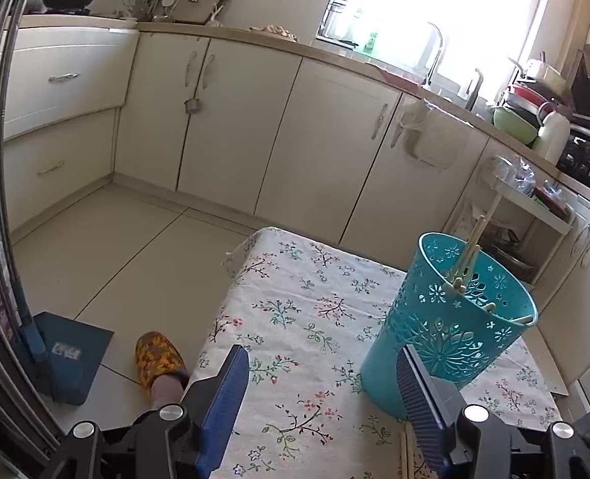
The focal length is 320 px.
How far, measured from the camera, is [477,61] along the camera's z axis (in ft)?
4.317

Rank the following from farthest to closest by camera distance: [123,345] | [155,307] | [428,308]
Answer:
1. [155,307]
2. [123,345]
3. [428,308]

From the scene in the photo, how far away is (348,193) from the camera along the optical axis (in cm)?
119.0

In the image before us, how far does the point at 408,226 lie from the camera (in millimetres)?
1198

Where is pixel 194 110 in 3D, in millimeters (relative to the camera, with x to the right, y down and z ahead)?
(-392, -505, 1112)

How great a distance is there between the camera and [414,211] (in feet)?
3.823

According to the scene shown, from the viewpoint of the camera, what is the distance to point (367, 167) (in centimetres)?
113.0

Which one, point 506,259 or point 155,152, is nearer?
point 506,259

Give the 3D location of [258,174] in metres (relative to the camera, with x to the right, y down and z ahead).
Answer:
(-0.145, -0.255, 1.221)

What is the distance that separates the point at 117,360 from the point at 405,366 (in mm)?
775

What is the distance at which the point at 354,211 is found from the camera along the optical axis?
1219 mm

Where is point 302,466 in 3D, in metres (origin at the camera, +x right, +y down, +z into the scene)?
(0.003, 0.179, 0.203)

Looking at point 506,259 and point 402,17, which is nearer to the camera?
point 506,259

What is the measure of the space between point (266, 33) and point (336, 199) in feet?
2.517

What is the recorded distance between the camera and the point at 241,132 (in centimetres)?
115.1

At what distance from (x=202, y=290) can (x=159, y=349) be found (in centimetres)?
33.7

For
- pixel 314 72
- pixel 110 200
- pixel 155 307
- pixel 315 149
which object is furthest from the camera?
pixel 110 200

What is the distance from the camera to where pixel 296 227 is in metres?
1.303

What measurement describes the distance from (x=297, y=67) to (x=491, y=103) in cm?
115.1

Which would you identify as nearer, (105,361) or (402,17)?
(105,361)

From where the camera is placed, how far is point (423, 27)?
1.308 meters

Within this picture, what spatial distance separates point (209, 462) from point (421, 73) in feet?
5.886

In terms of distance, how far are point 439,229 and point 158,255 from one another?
107.2 centimetres
